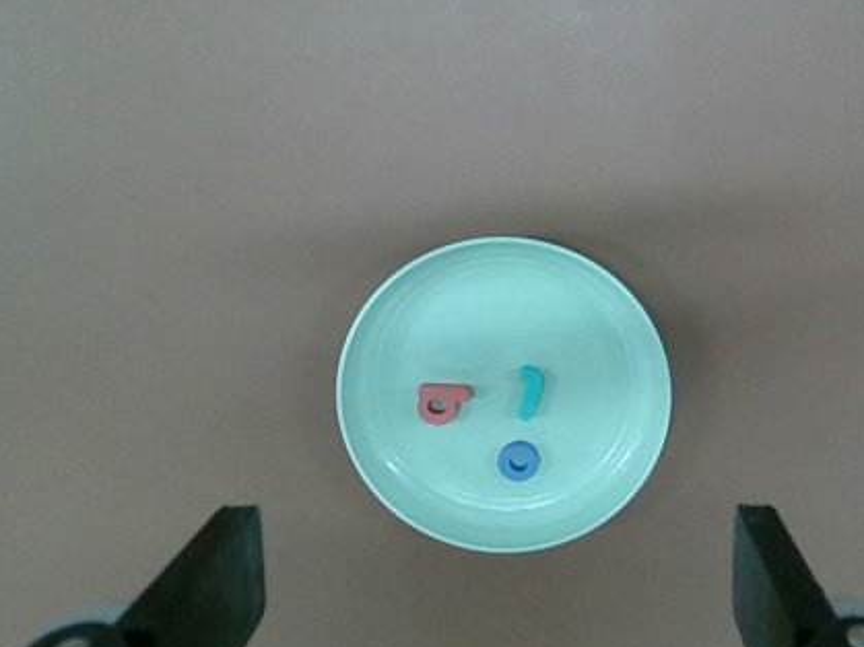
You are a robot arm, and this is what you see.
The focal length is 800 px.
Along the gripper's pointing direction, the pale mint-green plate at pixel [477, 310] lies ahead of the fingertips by 0.319 m.
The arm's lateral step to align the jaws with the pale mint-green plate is 0.035 m to the left.
